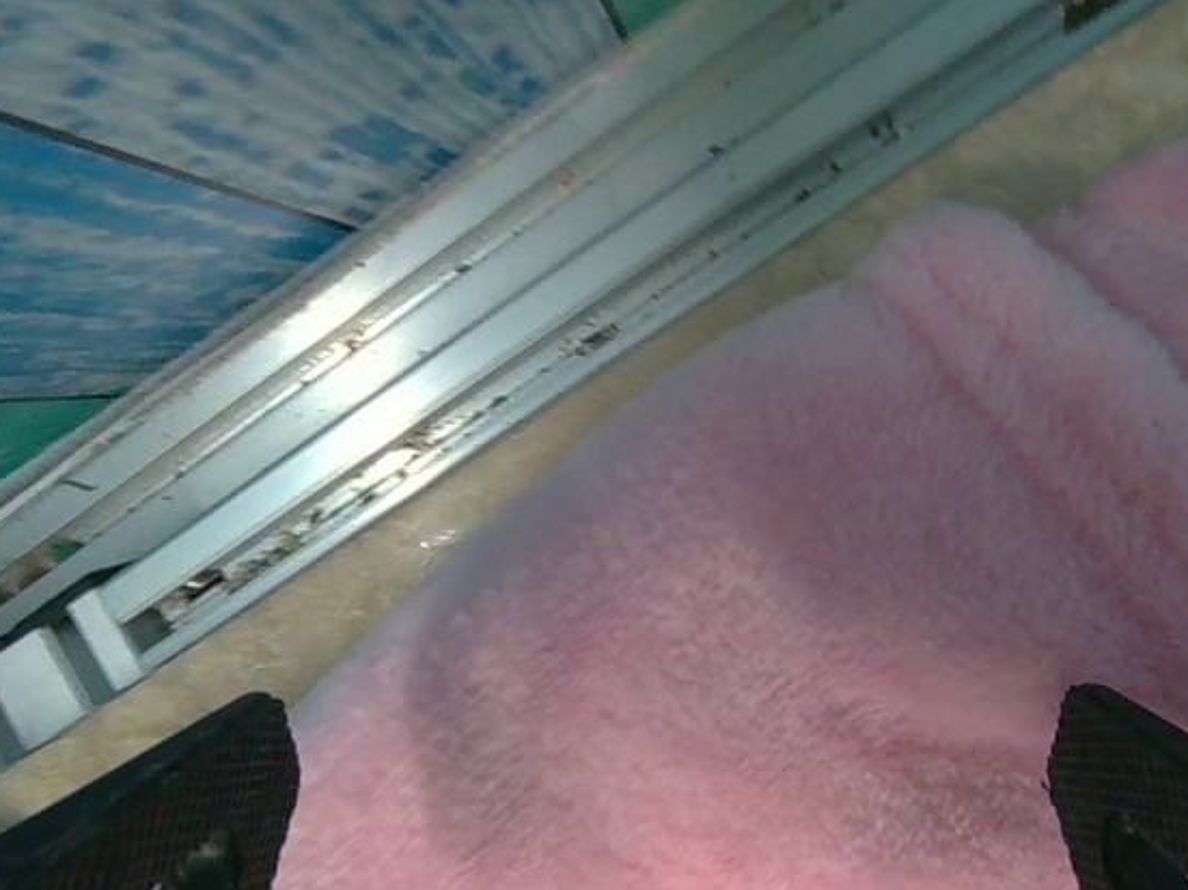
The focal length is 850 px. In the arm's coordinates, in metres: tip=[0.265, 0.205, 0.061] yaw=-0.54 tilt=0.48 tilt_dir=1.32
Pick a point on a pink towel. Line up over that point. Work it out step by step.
Pink towel: at (835, 641)
Spot straight below the gripper: (685, 703)
Gap right in the image ≈ 0.020 m
Gap up in the image ≈ 0.008 m
Image right, in the arm's axes = (cos(yaw), sin(yaw)) = (cos(-0.54), sin(-0.54)) = (0.858, -0.514)
Image up, in the arm's axes = (-sin(yaw), cos(yaw)) = (0.514, 0.858)
Move = gap right × image right + gap up × image up = 0.020 × (0.858, -0.514) + 0.008 × (0.514, 0.858) = (0.021, -0.003) m
New position = tip + move = (0.265, 0.205) + (0.021, -0.003) = (0.286, 0.202) m
Distance to move = √(0.021² + (-0.003)²) = 0.021 m
Already lined up (within 0.02 m)? 0.021 ≥ 0.02, so no
